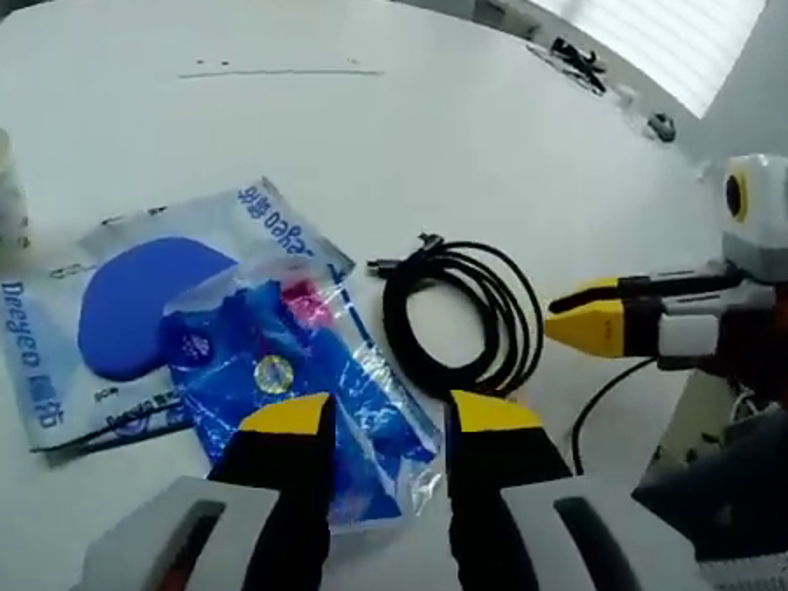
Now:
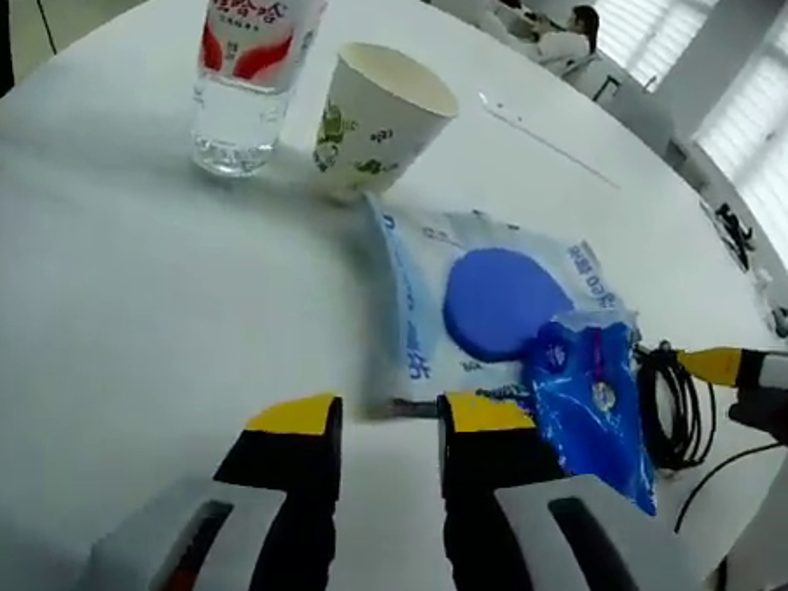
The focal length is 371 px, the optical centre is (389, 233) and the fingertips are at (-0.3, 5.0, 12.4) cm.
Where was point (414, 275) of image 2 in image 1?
[44, 325]
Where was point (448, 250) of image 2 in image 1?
[82, 279]
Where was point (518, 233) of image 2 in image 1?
[163, 215]
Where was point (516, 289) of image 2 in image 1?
[153, 284]
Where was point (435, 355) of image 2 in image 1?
[71, 395]
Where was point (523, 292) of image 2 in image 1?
[162, 284]
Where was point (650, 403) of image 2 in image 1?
[403, 334]
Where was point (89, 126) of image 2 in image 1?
out of view
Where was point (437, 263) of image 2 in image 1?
[71, 298]
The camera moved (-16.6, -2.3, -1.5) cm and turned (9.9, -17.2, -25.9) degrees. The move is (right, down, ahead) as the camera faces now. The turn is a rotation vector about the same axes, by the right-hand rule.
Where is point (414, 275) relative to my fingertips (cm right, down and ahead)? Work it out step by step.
Match in image 1: (44, 325)
Lens distortion: too large to triangulate
Estimated depth: about 19.2 cm
Right of the camera = (x - centre x) * depth / focal length = (414 - 389) * 19.2 / 371 = 1.3 cm
Down from the camera = (y - centre y) * depth / focal length = (275 - 233) * 19.2 / 371 = 2.2 cm
From the fingertips = (right, down, depth) - fingertips = (1.3, 2.2, 19.2) - (-0.3, 5.0, 12.4) = (1.6, -2.8, 6.8) cm
Between the fingers? no
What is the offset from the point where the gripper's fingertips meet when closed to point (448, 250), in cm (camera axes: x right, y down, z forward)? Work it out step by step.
Match in image 1: (82, 279)
Lens distortion: too large to triangulate
Estimated depth: about 22.1 cm
Right of the camera = (x - centre x) * depth / focal length = (448 - 389) * 22.1 / 371 = 3.5 cm
Down from the camera = (y - centre y) * depth / focal length = (250 - 233) * 22.1 / 371 = 1.0 cm
From the fingertips = (right, down, depth) - fingertips = (3.5, 1.0, 22.1) - (-0.3, 5.0, 12.4) = (3.8, -4.0, 9.7) cm
Between the fingers? no
